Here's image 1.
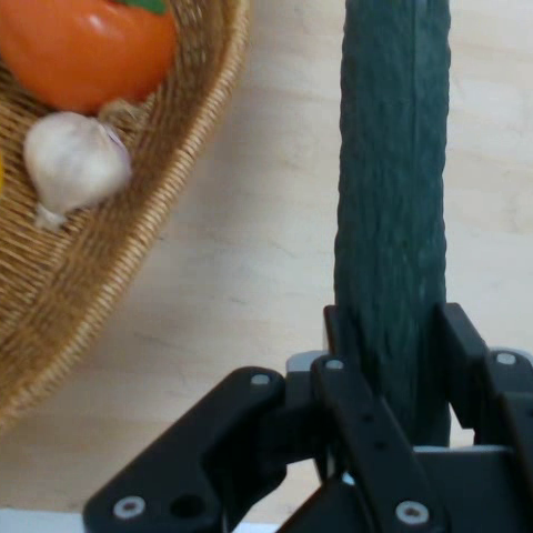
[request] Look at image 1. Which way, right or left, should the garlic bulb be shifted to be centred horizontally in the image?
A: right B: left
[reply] A
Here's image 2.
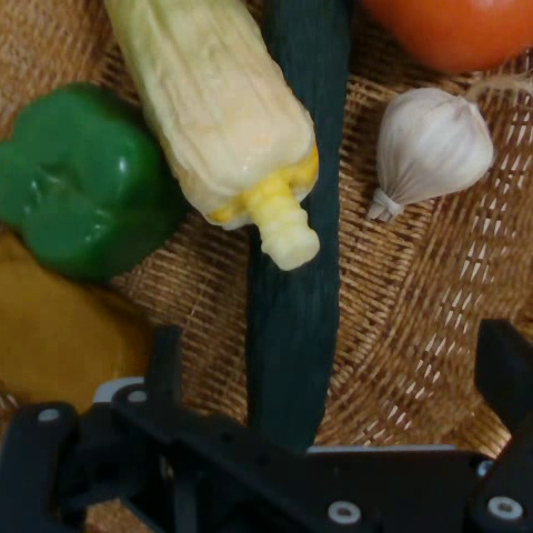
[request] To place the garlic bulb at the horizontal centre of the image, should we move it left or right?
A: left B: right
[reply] A
